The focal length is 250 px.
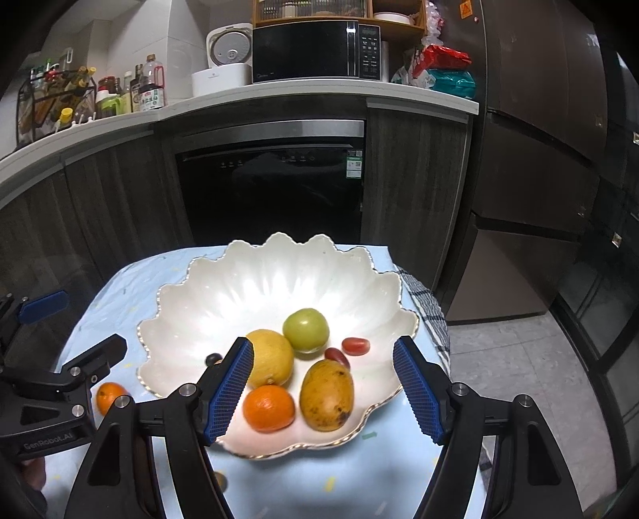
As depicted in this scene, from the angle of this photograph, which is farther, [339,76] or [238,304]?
[339,76]

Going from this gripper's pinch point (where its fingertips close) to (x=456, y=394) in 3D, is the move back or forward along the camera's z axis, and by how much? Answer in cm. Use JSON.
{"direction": "back", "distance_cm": 6.1}

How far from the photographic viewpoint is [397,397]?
21.4 cm

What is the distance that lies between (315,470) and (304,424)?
0.147ft

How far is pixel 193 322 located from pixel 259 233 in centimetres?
56.4

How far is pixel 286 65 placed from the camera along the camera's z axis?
59.7 cm

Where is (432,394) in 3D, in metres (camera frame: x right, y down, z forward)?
(0.038, 0.041, 0.071)

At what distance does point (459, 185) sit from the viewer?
2.203ft

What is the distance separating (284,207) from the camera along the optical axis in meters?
0.738

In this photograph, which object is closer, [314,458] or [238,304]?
[314,458]

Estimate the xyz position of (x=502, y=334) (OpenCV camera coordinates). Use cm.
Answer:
(77.7, 26.1, 83.9)

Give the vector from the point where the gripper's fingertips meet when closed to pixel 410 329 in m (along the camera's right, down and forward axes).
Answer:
(0.078, 0.013, 0.080)

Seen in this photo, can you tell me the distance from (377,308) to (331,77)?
77.4 cm

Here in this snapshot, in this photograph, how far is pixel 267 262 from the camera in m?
0.340

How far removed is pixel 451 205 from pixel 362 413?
755 mm

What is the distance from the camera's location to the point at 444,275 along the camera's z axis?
861 mm

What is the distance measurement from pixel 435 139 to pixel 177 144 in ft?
2.582

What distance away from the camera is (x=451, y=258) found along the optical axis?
80.3 centimetres

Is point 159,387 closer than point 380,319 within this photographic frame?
Yes

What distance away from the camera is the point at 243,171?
2.183 ft

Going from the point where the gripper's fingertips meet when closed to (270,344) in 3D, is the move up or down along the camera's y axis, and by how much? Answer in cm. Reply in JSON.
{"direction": "down", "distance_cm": 2.5}

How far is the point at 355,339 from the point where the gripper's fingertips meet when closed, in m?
0.132

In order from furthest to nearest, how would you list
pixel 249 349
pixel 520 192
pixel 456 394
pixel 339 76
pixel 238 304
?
pixel 339 76, pixel 520 192, pixel 238 304, pixel 249 349, pixel 456 394

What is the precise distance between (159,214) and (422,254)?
0.906m

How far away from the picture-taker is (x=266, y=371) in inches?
7.51

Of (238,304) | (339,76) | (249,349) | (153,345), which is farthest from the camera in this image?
(339,76)

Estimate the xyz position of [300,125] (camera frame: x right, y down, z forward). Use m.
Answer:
(-0.064, -0.407, 0.585)
